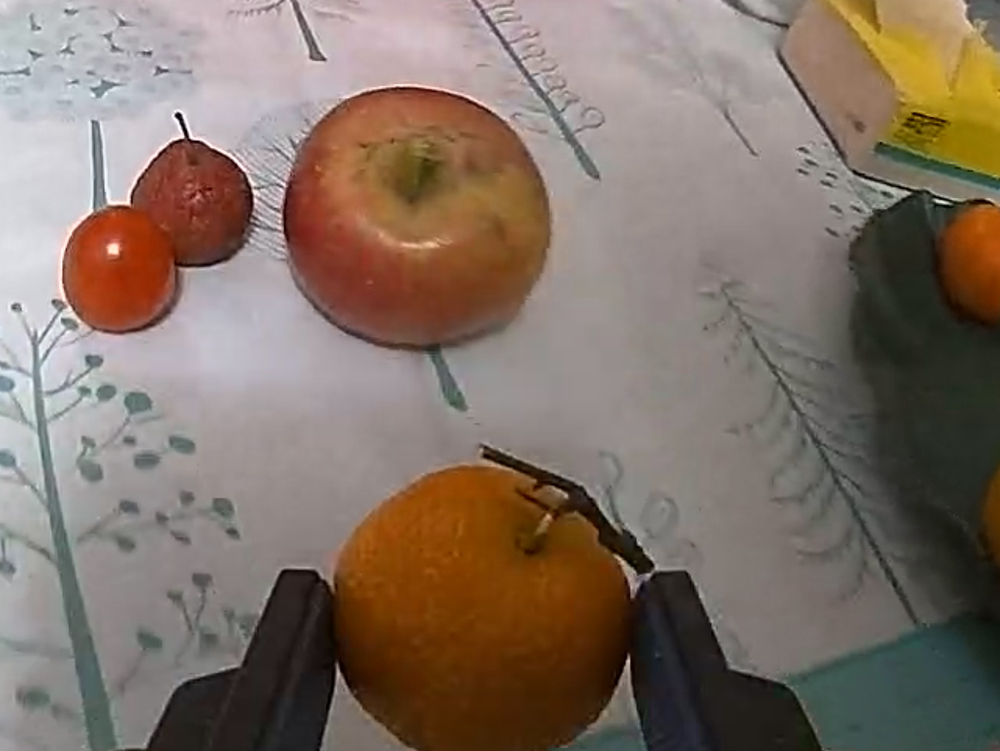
* **true width of the small orange fruit near (478, 606) (centimetres):** 3.5
* **the apple near (417, 211) grasp width (centimetres):** 6.4
* **the yellow tissue pack near (911, 119) camera range (centimetres):** 37.9
* **dist the apple near (417, 211) to the yellow tissue pack near (911, 119) (centimetres):** 27.2
* **sensor-to-small orange fruit near (478, 606) distance (centimetres):** 10.7
